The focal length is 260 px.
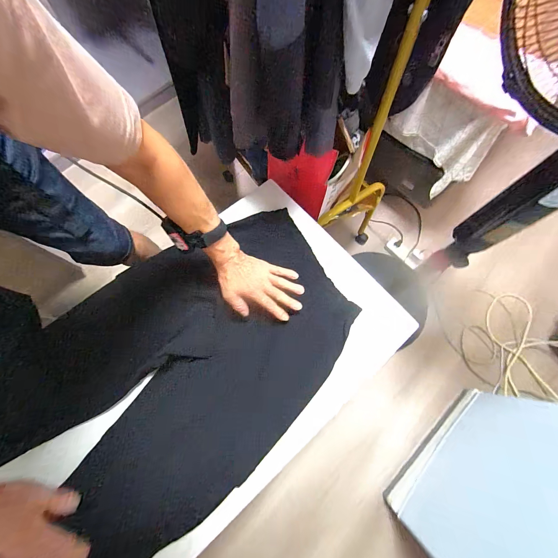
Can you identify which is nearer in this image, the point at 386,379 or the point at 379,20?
the point at 379,20

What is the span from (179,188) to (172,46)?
1.803 feet

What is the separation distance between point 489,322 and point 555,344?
197mm

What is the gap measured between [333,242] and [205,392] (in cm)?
42.9

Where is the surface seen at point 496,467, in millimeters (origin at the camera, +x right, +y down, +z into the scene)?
(623, 541, 758)

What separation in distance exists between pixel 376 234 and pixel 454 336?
1.584 feet

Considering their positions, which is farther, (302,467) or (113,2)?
(113,2)

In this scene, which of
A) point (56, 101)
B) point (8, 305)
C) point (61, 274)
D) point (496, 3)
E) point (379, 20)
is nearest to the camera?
point (56, 101)

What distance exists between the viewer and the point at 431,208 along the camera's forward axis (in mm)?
1049

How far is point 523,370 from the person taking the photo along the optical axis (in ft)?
3.165

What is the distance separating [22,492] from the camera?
36.9 cm

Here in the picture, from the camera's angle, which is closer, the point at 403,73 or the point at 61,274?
the point at 403,73

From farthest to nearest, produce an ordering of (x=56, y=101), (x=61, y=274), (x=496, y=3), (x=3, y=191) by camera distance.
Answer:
(x=61, y=274) > (x=496, y=3) > (x=3, y=191) > (x=56, y=101)

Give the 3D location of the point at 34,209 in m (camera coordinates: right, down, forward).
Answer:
(-0.432, -0.123, 0.467)

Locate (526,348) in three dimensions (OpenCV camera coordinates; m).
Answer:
(0.927, 0.261, 0.990)

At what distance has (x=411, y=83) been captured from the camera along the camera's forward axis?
0.471 metres

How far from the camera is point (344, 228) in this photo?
1.109 metres

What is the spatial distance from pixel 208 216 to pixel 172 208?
0.184 feet

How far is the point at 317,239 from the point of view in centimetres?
62.5

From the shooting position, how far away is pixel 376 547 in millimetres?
1147

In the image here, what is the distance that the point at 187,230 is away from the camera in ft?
1.368

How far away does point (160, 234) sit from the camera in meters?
1.344

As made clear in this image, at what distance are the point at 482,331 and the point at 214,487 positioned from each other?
1.043 metres
